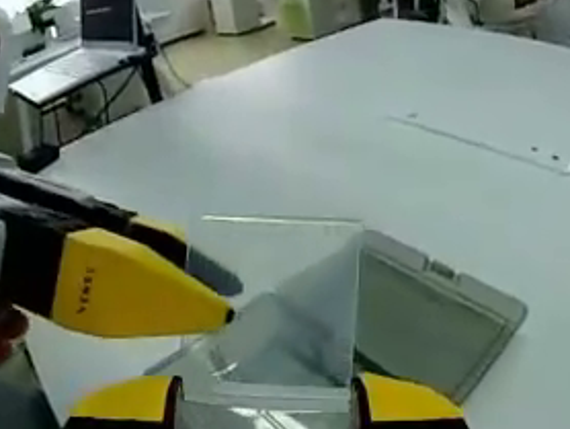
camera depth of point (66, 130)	95.2in
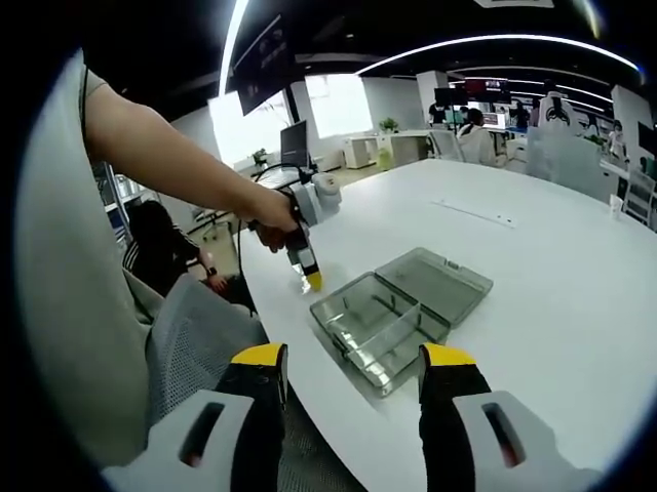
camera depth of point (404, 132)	144.8in
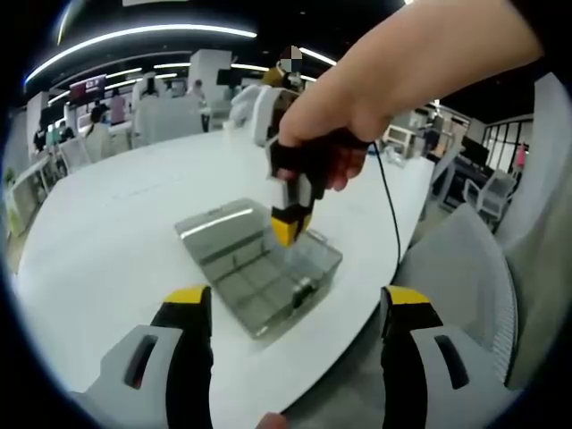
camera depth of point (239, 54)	142.3in
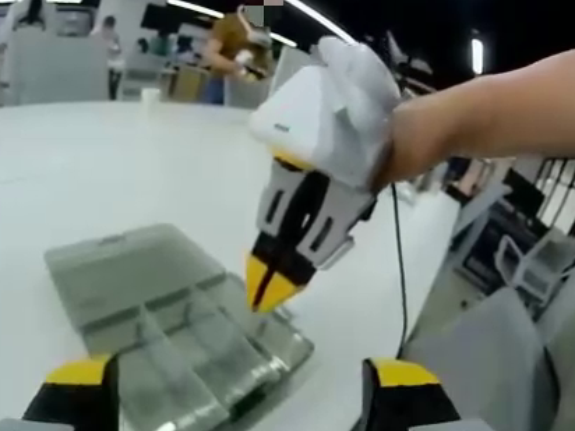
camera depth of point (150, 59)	92.8in
